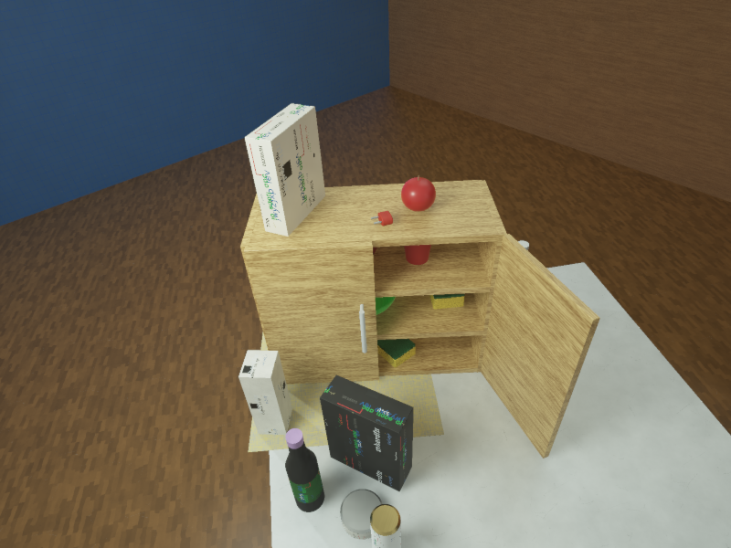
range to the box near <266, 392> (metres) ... 1.01
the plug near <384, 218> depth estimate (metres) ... 0.98
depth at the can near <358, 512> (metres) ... 0.94
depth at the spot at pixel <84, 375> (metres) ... 2.43
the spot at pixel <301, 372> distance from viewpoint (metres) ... 1.19
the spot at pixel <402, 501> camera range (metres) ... 0.98
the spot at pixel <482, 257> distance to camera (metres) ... 1.09
